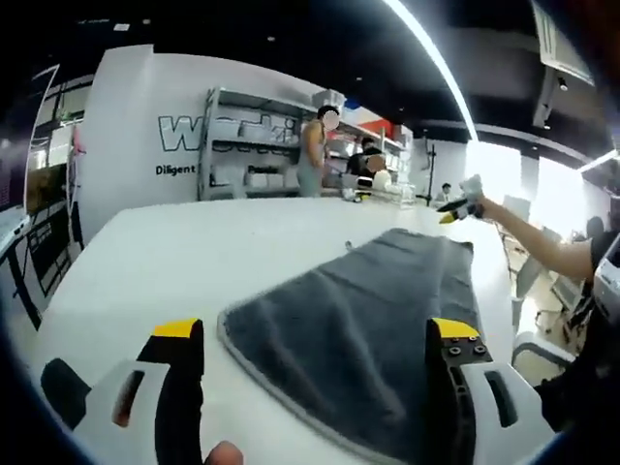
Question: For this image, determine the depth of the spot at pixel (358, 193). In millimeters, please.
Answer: 1564 millimeters

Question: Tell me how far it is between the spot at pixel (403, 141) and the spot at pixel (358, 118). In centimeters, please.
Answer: 144.7 centimeters

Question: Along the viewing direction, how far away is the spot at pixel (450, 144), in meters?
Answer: 4.757 meters

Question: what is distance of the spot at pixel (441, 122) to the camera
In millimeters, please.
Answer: 3920 millimeters

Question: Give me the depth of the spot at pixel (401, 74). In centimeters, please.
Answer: 230.6 centimeters

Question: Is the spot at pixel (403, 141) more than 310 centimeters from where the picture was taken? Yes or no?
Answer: yes

